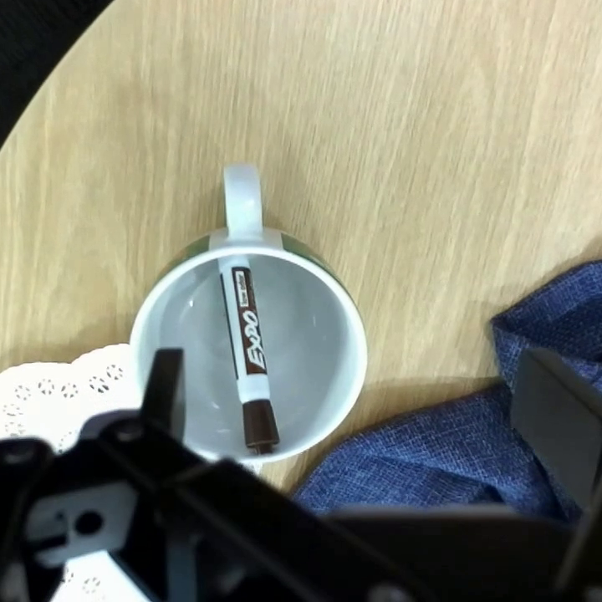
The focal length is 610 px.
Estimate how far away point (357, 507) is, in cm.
43.7
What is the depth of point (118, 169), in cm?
36.5
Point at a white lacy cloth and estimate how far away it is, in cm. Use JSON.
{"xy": [39, 400], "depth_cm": 41.9}
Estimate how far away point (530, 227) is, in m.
0.375
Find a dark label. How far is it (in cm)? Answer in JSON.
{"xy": [240, 272], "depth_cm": 35.4}
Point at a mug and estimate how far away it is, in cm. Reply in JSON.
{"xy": [311, 318], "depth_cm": 37.0}
